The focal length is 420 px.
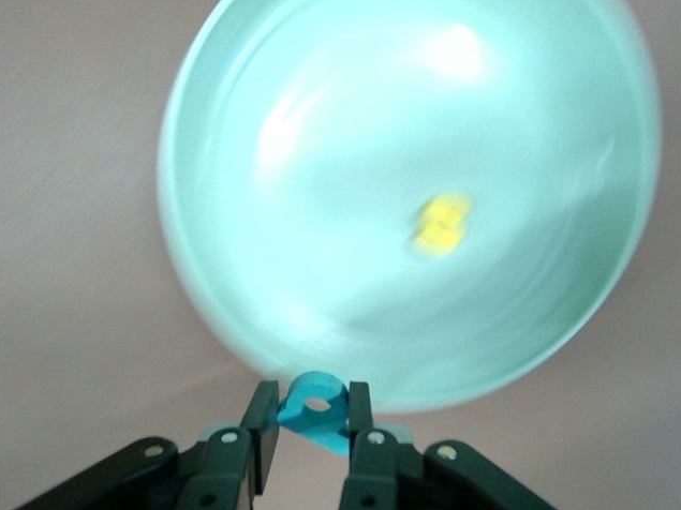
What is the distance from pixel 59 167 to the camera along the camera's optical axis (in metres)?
0.186

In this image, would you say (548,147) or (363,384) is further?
(548,147)

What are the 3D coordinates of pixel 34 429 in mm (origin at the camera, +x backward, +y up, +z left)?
(-217, -92, 161)

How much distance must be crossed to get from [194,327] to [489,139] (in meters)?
0.166

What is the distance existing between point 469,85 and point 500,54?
0.056 ft

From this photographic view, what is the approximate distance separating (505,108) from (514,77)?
1.3 cm

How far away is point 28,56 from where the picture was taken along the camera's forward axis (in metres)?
0.175

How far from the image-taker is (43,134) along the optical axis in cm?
18.2

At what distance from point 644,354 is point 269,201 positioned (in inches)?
8.34

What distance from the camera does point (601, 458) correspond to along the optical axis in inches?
9.25

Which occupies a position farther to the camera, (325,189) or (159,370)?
(159,370)

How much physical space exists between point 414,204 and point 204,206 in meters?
0.093

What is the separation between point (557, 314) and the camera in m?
0.193

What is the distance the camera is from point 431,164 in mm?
187

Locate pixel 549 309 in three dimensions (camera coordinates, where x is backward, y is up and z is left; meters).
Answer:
(-0.195, -0.026, -0.099)

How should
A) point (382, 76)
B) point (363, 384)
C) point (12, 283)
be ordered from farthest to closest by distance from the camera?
point (12, 283) > point (382, 76) > point (363, 384)

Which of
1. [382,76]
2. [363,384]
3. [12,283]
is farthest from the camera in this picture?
[12,283]

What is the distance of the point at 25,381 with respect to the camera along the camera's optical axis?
0.210 meters

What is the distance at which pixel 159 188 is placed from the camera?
0.190m

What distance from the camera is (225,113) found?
17.0 centimetres

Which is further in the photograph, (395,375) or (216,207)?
(395,375)

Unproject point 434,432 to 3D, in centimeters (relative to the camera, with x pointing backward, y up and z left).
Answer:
(-22.7, -9.8, -5.2)

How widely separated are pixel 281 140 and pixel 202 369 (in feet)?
0.400
